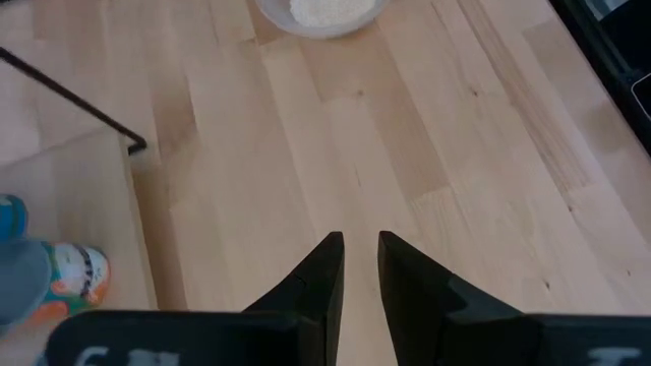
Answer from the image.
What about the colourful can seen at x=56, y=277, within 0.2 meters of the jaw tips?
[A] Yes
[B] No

B

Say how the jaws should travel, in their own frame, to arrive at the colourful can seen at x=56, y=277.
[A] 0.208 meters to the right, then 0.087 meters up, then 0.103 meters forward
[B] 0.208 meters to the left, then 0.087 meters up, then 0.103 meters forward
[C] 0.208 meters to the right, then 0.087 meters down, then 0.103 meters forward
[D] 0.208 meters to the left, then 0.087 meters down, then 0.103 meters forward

D

